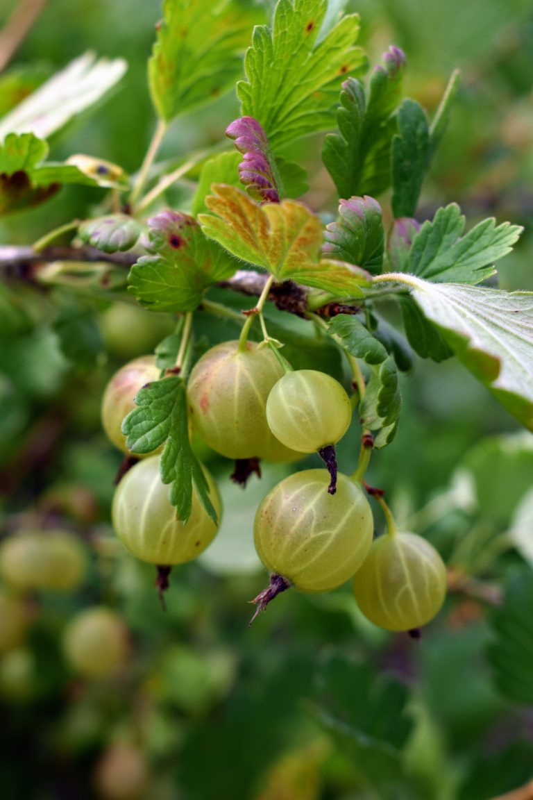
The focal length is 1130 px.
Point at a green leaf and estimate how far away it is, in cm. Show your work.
Position in the image: (279, 241)
Endpoints: (207, 201), (362, 285)
Size in the image = sqrt((362 - 207)^2 + (285 - 201)^2) = 176 px
Real size ≈ 2.3 cm
Depth = focal length * real size / size in the image = 1130 * 2.3 / 176 = 14.8 cm
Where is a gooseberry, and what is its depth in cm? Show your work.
Position in the image: (312, 532)
Endpoints: (259, 607), (349, 479)
Size in the image = sqrt((349 - 259)^2 + (607 - 479)^2) = 156 px
Real size ≈ 2.1 cm
Depth = focal length * real size / size in the image = 1130 * 2.1 / 156 = 15.2 cm
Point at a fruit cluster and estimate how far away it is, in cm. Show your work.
Position in the image: (296, 506)
Endpoints: (121, 369), (438, 610)
Size in the image = sqrt((438 - 121)^2 + (610 - 369)^2) = 398 px
Real size ≈ 5.5 cm
Depth = focal length * real size / size in the image = 1130 * 5.5 / 398 = 15.6 cm
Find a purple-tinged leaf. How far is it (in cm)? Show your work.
Position in the image: (178, 264)
Endpoints: (148, 308), (201, 230)
Size in the image = sqrt((201 - 148)^2 + (308 - 230)^2) = 94 px
Real size ≈ 1.4 cm
Depth = focal length * real size / size in the image = 1130 * 1.4 / 94 = 16.8 cm
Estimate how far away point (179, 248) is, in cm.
16.1
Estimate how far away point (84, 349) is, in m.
0.212
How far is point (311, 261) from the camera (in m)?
0.144
